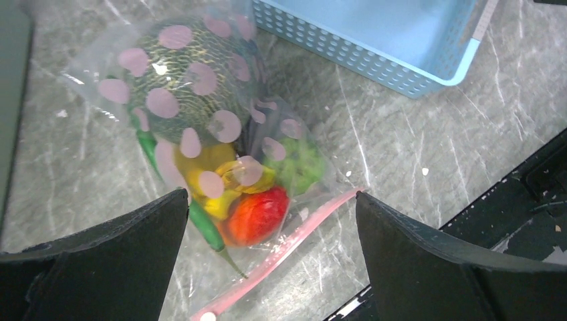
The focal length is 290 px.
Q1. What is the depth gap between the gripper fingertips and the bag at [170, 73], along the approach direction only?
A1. 11.2 cm

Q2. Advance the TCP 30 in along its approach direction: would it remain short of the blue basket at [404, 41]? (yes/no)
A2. no

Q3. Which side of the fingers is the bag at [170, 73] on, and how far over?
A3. left by 8.2 cm

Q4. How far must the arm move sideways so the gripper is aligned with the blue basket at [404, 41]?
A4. right by 17.7 cm

